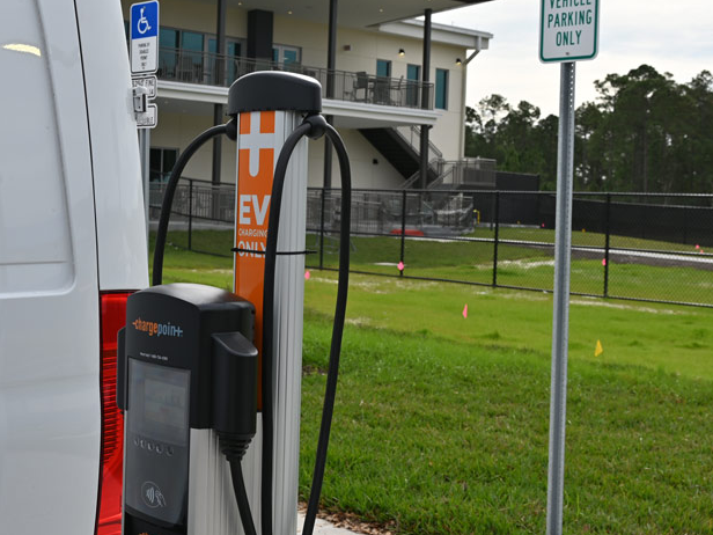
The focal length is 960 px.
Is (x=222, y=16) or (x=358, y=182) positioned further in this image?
(x=358, y=182)

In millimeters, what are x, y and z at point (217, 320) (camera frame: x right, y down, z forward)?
(-317, 120, 2172)

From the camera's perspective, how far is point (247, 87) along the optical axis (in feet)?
7.88

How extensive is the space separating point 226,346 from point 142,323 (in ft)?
0.70

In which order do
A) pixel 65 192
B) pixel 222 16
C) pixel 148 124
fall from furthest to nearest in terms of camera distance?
pixel 222 16 → pixel 148 124 → pixel 65 192

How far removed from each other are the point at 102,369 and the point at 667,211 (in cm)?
2604

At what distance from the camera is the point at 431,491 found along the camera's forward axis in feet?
17.2

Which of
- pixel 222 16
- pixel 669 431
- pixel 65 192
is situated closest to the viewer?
pixel 65 192

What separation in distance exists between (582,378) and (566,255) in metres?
4.32

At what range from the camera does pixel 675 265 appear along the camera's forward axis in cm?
2279

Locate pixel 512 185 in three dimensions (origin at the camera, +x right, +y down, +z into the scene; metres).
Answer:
(7.79, -4.11, 48.52)

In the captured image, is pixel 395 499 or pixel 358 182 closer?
pixel 395 499

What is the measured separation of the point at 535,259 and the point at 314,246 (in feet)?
18.1

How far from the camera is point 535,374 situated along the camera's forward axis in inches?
336

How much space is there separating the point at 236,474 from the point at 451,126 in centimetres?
4497

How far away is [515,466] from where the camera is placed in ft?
18.9

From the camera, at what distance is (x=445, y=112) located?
147ft

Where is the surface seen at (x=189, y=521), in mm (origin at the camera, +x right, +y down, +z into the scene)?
(-393, 596, 2261)

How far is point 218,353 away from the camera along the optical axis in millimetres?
2162

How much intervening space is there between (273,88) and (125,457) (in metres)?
0.98

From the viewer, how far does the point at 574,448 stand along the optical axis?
245 inches

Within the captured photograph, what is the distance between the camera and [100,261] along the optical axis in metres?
2.18

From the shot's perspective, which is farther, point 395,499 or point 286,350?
point 395,499
